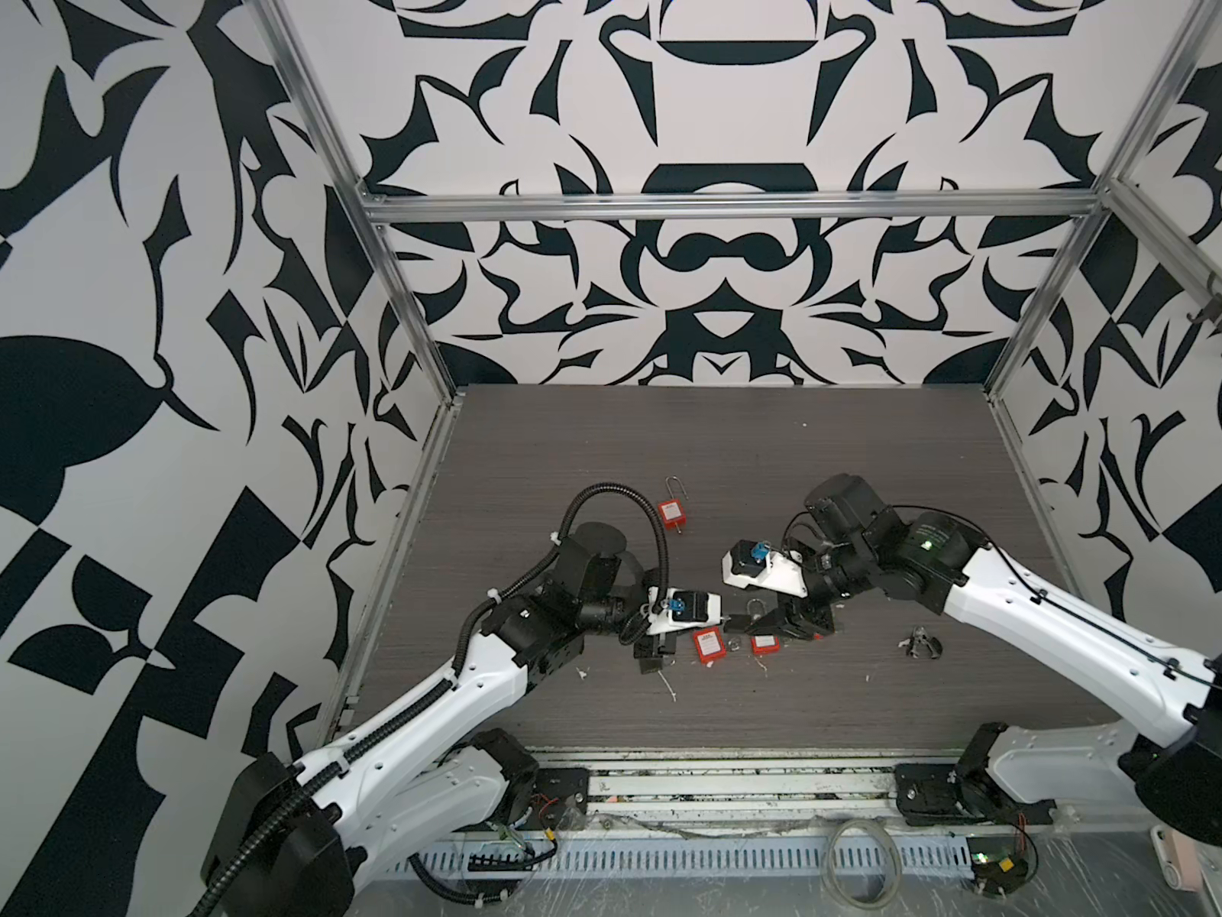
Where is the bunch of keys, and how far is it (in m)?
(919, 639), 0.885 m
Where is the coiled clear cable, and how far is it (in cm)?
(828, 857), 70.6 cm
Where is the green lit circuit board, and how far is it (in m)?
(998, 863), 0.715 m
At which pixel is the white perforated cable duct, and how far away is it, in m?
(869, 854), 0.720 m
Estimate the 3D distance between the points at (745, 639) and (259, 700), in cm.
65.4
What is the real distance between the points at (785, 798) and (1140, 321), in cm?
87.6
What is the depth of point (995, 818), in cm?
67.1
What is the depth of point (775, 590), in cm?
62.8
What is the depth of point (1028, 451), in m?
1.191
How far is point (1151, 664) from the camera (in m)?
0.434
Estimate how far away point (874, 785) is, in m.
0.770
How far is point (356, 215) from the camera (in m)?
0.957
